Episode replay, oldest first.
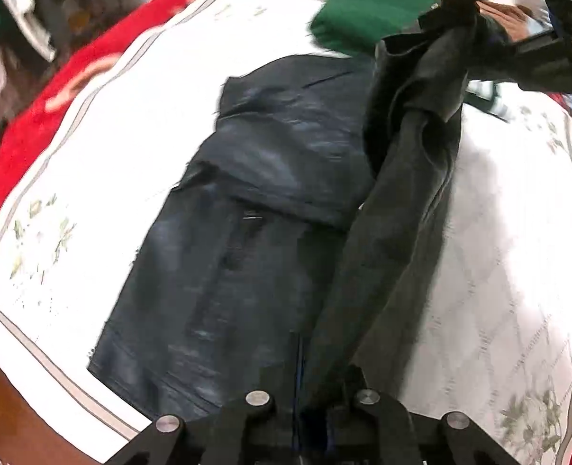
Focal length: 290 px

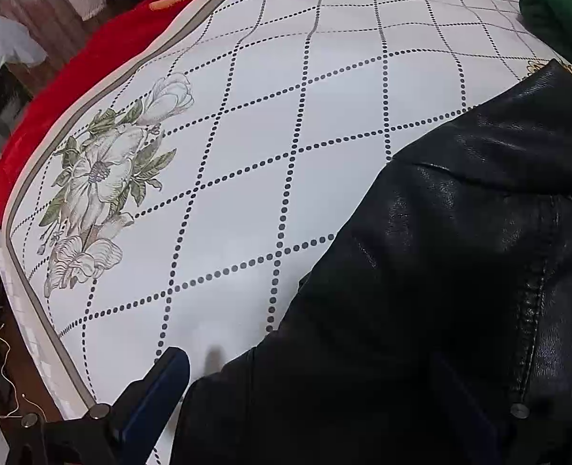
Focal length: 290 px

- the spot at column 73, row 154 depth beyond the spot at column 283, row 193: 5.5 centimeters.
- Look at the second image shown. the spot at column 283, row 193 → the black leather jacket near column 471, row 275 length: 9.4 centimeters.
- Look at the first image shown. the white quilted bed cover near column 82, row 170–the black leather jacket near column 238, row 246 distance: 24.2 centimeters.
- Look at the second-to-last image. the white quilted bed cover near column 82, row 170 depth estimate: 29.7 centimeters.
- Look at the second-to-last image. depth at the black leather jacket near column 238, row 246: 24.5 centimeters.
